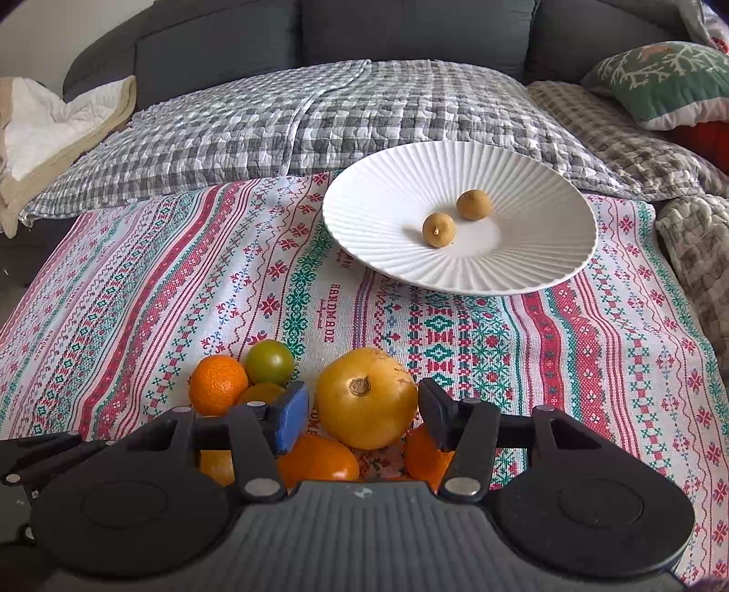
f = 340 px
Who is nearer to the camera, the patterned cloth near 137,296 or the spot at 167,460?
The spot at 167,460 is nearer.

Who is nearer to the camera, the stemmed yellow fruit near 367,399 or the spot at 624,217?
The stemmed yellow fruit near 367,399 is nearer.

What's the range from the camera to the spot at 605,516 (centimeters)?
Approximately 3.9 cm.

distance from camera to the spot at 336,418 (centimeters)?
The spot at 336,418 sits about 14.8 cm away.

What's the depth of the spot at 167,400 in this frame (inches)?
Estimated at 7.2 in.

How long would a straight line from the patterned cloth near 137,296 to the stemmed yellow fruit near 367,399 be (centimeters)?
Around 23.2 cm.

